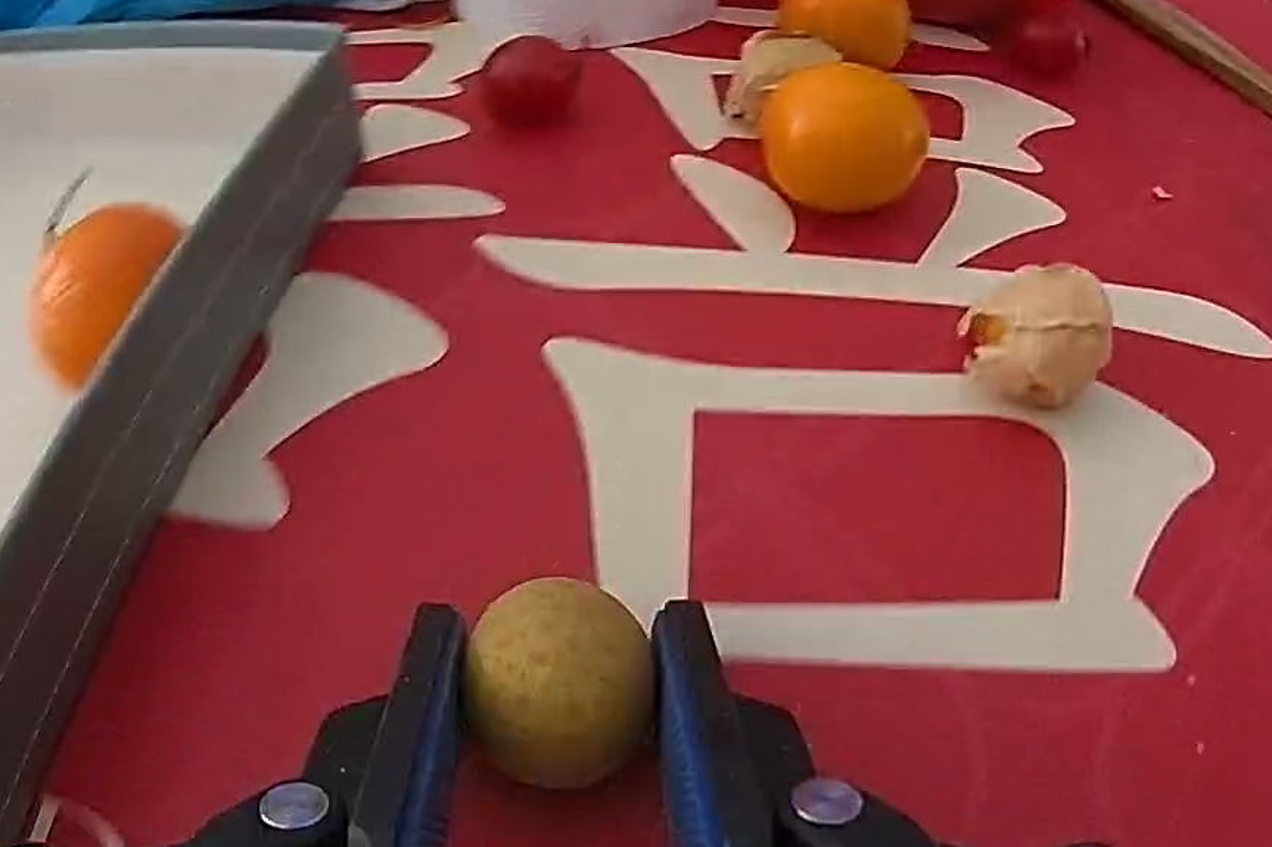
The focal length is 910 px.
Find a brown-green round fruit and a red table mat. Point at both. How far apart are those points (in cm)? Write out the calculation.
Brown-green round fruit: at (559, 701), depth ≈ 10.4 cm
Red table mat: at (1241, 802), depth ≈ 10.5 cm
Gap in the image plane ≈ 11.5 cm
Depth gap = 10.5 - 10.4 = 0.1 cm
Total distance = √(gap in the image plane² + depth gap²) = √(11.5² + 0.1²) = 11.5 cm
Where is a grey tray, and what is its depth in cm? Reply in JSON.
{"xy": [224, 345], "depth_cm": 15.8}
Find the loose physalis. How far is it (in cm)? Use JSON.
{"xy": [1042, 338], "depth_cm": 14.3}
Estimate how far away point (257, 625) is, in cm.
13.4
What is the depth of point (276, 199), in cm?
16.7
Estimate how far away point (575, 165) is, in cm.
20.5
